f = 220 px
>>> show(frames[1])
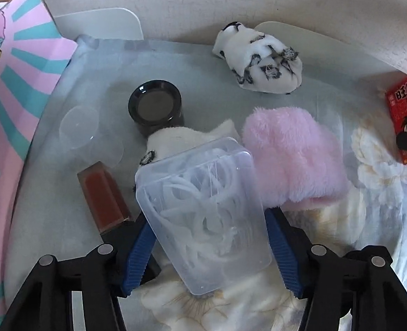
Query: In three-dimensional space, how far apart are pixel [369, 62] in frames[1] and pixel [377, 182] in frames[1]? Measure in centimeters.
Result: roughly 12.8 cm
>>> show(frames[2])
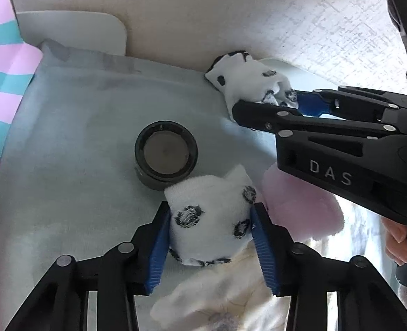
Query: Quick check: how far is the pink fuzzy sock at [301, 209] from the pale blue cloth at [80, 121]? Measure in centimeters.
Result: About 16.4 cm apart.
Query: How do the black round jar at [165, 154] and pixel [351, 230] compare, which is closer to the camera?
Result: The black round jar at [165, 154] is closer.
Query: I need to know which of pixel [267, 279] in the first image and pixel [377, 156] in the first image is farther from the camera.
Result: Farther: pixel [377, 156] in the first image
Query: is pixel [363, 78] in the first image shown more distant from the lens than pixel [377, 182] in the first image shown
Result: yes
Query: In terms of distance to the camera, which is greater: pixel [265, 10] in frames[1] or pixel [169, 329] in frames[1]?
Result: I think pixel [265, 10] in frames[1].
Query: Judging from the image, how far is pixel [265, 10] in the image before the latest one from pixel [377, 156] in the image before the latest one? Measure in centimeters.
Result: 17.5 cm
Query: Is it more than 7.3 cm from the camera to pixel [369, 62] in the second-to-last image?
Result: yes
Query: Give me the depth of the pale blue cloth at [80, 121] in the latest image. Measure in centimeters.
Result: Maybe 14.0 cm.
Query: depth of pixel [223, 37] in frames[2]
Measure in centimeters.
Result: Roughly 16.9 cm.
